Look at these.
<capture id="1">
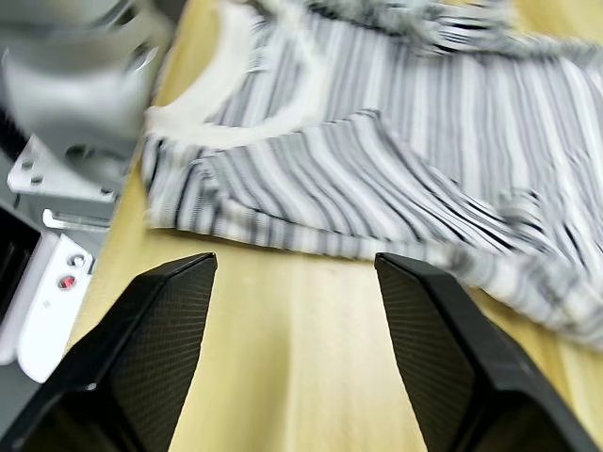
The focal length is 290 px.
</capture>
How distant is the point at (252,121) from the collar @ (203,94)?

41mm

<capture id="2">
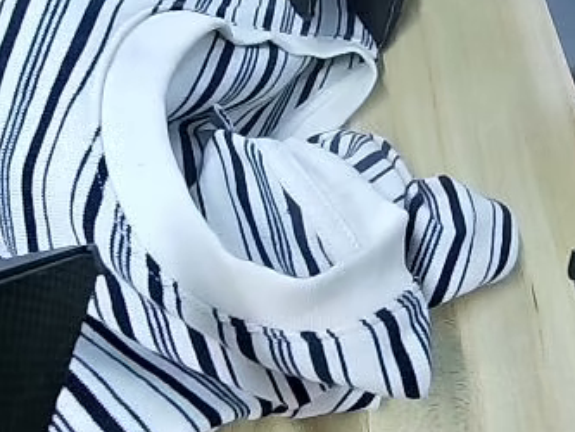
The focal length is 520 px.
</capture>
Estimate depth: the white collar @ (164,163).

146mm

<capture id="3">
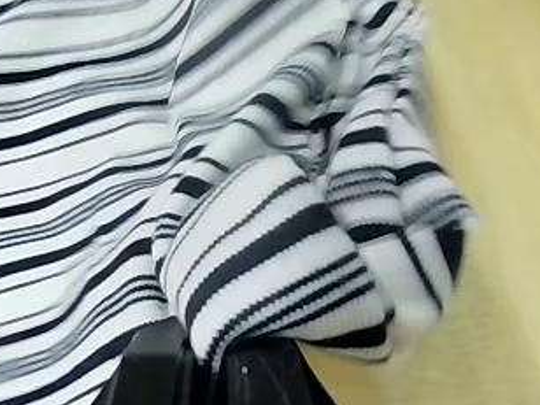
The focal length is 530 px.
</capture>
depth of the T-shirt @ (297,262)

76mm

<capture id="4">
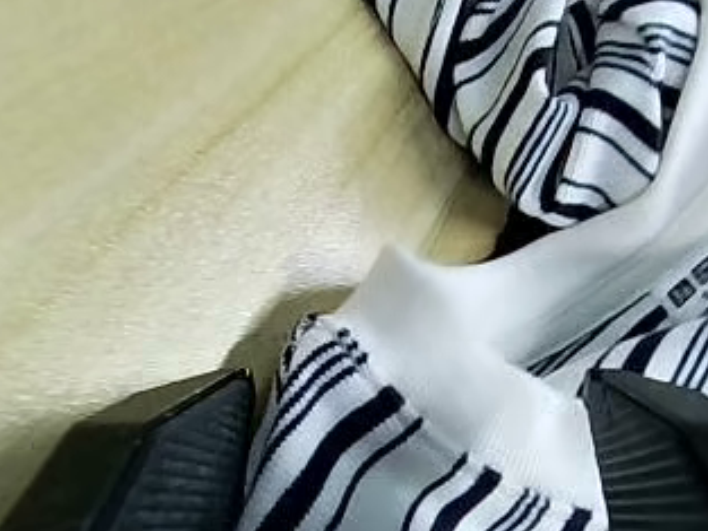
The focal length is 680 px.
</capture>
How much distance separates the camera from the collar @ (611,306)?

131mm

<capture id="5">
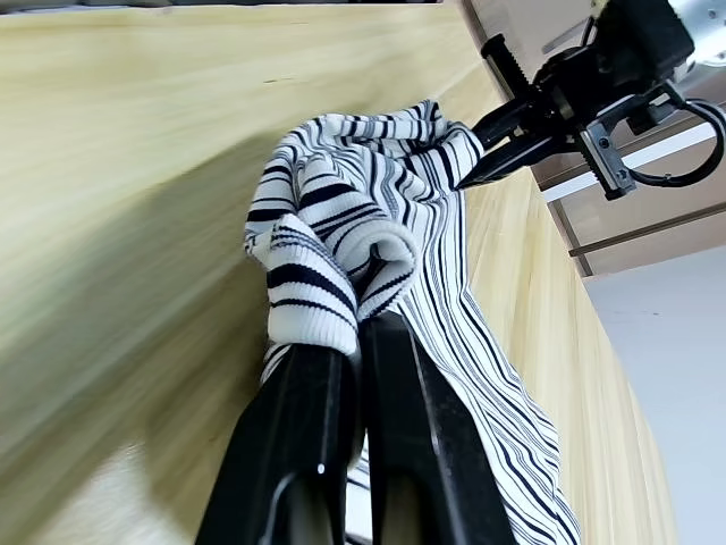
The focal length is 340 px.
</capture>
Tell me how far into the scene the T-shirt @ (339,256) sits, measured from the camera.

82mm

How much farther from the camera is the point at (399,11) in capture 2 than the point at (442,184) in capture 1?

63mm

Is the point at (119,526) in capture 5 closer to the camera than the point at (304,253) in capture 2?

Yes

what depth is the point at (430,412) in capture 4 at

109mm

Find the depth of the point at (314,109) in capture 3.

121mm

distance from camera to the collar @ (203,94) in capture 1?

197mm

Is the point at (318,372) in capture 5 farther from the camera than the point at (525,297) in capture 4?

No

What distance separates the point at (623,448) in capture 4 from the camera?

80mm

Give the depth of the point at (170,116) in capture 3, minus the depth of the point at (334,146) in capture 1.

-44mm

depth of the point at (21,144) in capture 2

165mm

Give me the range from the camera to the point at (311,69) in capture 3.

126mm

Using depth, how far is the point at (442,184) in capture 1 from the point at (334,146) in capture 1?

72mm

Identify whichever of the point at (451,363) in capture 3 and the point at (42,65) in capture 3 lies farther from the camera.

The point at (42,65) in capture 3

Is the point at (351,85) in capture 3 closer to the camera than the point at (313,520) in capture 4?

No

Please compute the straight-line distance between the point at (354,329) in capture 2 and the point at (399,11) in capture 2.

172mm

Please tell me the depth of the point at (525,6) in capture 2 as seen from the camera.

254mm

